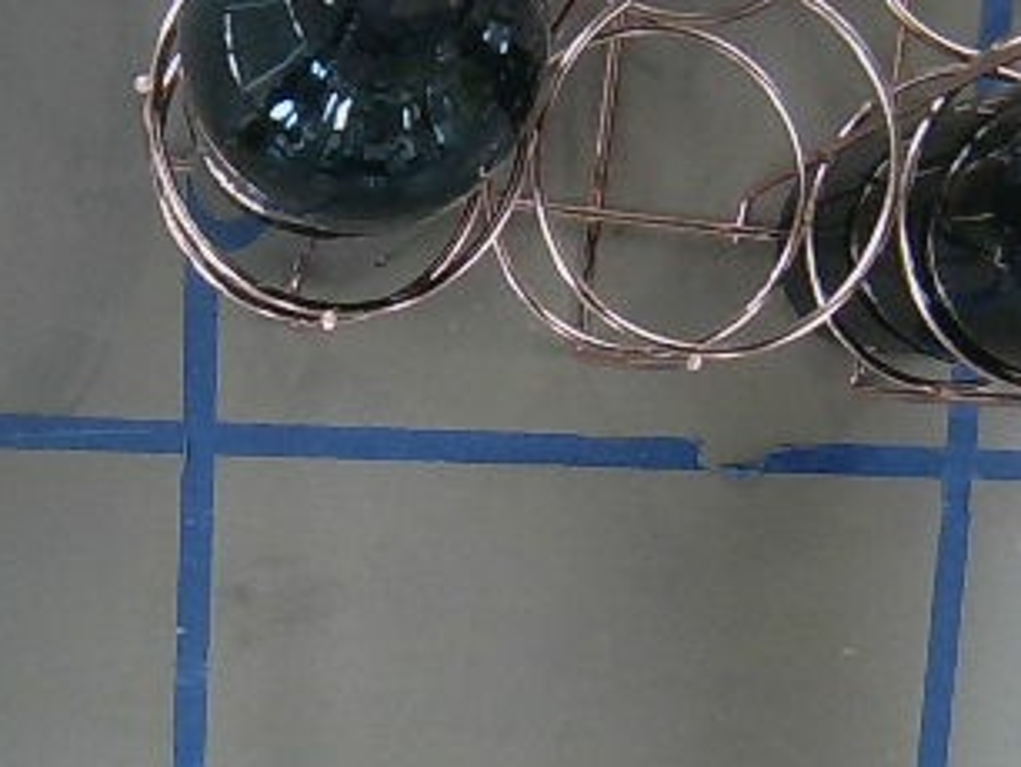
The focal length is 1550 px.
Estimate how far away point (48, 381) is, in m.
0.457
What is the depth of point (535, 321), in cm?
46.8
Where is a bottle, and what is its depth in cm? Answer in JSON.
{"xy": [362, 18], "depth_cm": 25.4}
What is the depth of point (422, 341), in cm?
46.6
